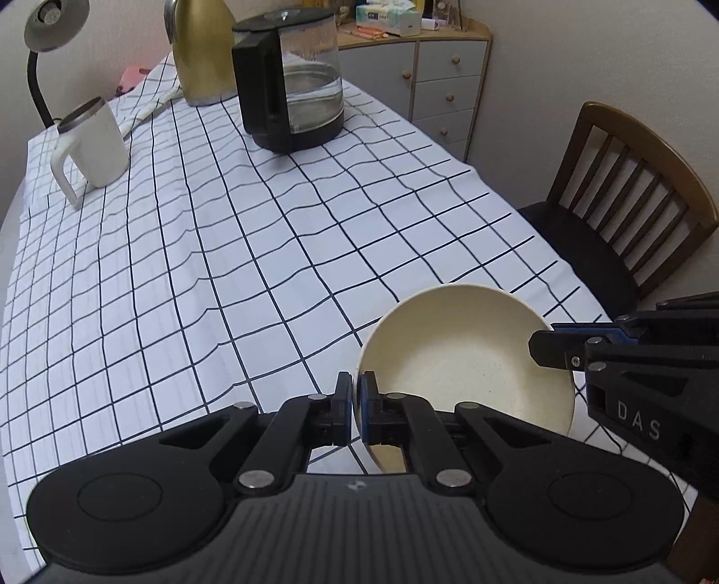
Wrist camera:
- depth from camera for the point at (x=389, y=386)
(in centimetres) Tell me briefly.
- From the lens, the point at (x=389, y=386) is about 17.9 cm away.
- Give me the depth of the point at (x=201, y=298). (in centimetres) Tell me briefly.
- From where the picture was taken, the point at (x=201, y=298) is about 29.5 cm away.
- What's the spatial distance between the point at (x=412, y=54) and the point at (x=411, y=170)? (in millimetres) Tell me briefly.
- A string stretched from the point at (x=412, y=54) to the point at (x=411, y=170) would measure 597 mm.
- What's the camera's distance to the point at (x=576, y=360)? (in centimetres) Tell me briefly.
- The camera is separated from the point at (x=576, y=360) by 13.7 cm.
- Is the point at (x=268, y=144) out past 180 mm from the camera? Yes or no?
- Yes.
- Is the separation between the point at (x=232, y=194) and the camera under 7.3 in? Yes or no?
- No.
